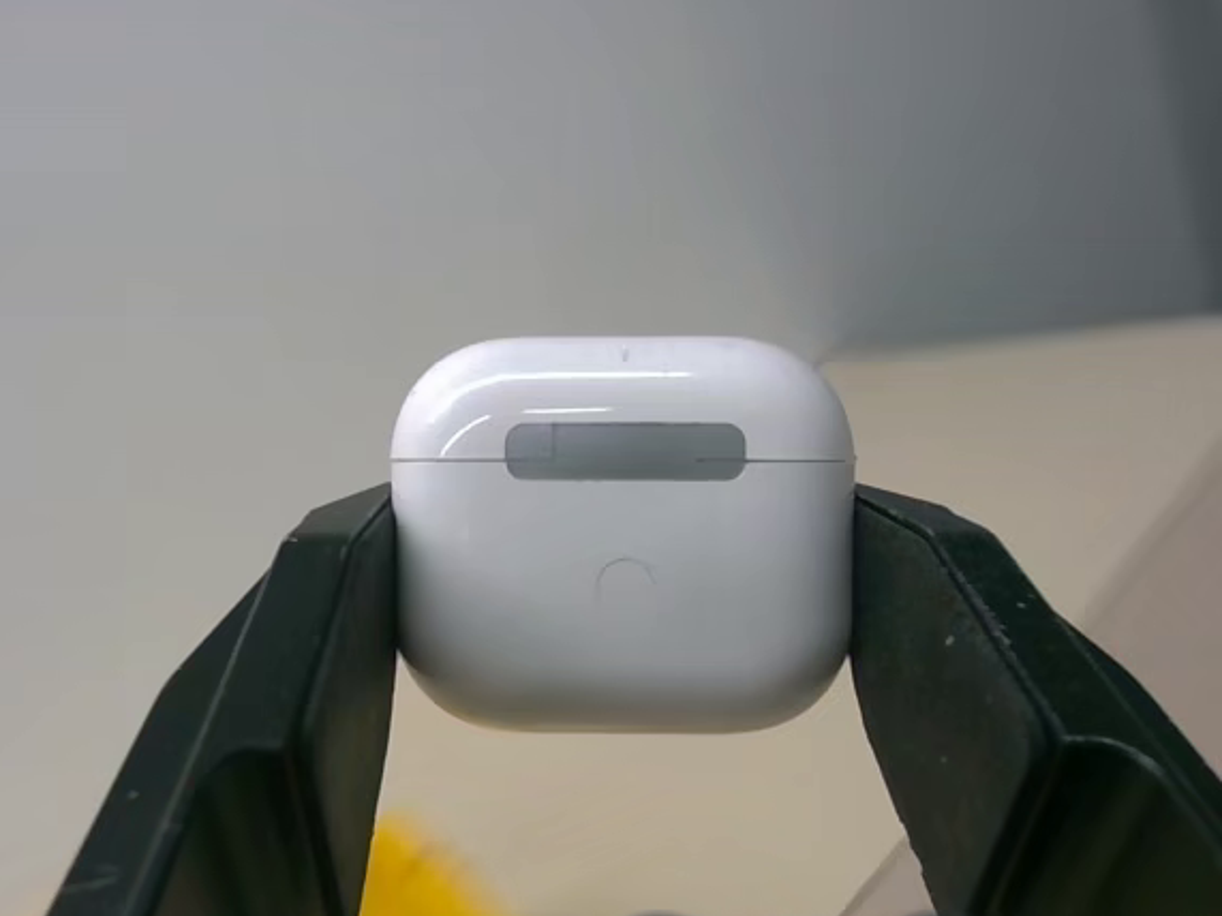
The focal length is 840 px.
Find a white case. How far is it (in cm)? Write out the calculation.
Position in the image: (625, 508)
Edge pixels: (399, 535), (848, 535)
Size in the image = 848 - 399 = 449 px
Real size ≈ 4.7 cm
Distance from the camera = focal length × real size / size in the image = 840 × 4.7 / 449 = 8.8 cm
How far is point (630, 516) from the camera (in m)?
0.086
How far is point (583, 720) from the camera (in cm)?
8.9
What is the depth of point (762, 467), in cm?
8.5
